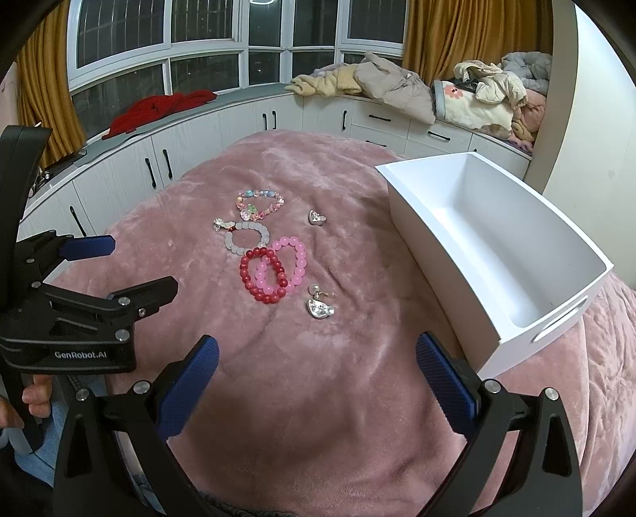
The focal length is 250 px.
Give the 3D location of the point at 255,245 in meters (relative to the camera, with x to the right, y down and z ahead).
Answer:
(-0.082, -0.023, 0.310)

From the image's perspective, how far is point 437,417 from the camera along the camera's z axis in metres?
0.165

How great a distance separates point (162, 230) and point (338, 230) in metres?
0.270

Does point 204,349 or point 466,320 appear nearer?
point 204,349

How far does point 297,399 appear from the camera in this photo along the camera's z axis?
7.26 inches

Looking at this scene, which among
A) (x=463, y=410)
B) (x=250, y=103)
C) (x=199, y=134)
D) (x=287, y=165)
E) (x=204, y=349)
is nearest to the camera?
(x=463, y=410)

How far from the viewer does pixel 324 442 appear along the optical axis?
159 millimetres

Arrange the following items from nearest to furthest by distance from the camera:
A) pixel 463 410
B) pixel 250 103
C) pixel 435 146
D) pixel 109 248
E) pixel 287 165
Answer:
pixel 463 410
pixel 109 248
pixel 287 165
pixel 250 103
pixel 435 146

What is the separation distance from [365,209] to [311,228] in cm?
9.5

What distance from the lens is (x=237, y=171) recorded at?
1.393ft

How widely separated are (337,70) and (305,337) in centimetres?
154.1

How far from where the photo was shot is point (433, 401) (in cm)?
17.5

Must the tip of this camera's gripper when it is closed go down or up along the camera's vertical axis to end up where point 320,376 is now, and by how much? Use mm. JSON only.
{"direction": "down", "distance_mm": 64}

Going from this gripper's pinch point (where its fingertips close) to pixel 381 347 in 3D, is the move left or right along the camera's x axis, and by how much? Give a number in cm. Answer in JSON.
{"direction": "right", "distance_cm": 5.9}

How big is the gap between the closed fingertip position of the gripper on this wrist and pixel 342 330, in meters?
0.111

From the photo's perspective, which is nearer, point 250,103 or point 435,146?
point 250,103

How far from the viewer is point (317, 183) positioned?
1.277ft

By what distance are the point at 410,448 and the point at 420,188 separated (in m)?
0.348

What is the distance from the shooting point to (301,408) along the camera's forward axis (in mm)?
179

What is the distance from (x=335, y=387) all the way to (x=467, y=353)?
0.421 feet

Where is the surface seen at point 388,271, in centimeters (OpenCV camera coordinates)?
(8.4, 1.0, 28.5)

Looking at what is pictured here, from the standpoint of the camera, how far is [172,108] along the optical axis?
32.51 inches

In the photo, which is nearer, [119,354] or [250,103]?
[119,354]

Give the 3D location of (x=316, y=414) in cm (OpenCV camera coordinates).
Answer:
(-0.2, 12.6, 17.6)

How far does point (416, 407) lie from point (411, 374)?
32mm

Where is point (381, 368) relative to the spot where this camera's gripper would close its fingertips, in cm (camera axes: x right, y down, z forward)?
(5.7, 5.9, 7.3)

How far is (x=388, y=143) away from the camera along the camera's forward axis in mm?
1280
